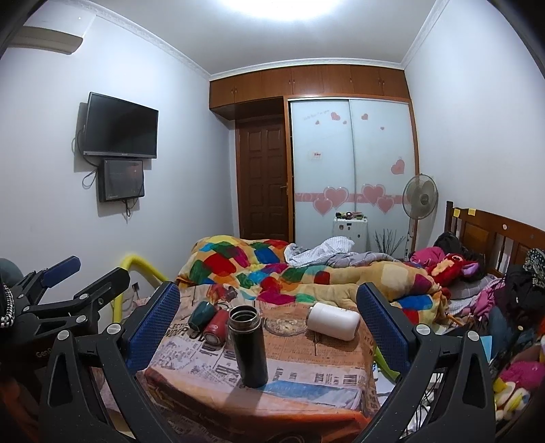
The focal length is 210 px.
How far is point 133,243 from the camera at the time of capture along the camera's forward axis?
56.23 inches

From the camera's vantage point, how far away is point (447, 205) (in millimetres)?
1242

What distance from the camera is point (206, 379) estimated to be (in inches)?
15.17

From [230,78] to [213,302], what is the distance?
2.71 m

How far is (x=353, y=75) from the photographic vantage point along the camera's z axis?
1.88 meters

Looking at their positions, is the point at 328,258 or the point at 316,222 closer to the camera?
the point at 328,258

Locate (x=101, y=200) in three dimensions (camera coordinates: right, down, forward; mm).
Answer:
(-1110, -170, 1090)

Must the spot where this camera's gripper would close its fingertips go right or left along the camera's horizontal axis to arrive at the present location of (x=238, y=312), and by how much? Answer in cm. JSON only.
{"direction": "left", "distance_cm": 5.2}

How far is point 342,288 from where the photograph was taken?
856 millimetres

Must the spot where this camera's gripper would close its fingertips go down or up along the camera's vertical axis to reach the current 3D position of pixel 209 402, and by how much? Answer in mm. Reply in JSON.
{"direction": "down", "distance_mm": 345}

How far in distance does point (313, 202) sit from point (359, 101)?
1363mm

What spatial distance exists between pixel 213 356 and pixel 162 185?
1690mm

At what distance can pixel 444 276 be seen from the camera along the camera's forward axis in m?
0.79

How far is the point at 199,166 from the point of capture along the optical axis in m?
2.36

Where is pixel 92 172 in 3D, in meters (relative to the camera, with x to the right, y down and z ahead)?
(-1.160, -0.352, 1.019)

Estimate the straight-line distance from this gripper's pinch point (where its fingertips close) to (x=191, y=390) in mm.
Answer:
440

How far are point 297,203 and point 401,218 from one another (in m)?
1.27

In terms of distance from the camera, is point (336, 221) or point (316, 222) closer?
point (336, 221)

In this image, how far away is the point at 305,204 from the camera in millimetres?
2407

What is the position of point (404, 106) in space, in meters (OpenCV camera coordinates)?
(1.646, -1.422, 1.806)

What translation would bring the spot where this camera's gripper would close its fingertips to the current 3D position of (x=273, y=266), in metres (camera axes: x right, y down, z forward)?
(0.037, 0.200, 1.060)

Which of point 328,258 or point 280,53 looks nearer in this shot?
point 328,258

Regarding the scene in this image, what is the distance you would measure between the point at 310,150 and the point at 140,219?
6.224 feet

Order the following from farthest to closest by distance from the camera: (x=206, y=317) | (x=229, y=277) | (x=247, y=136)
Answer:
(x=247, y=136), (x=229, y=277), (x=206, y=317)

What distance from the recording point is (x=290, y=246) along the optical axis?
4.611 feet

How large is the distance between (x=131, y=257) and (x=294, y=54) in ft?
8.77

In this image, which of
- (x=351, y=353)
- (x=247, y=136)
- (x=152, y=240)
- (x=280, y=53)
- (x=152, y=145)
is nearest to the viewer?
(x=351, y=353)
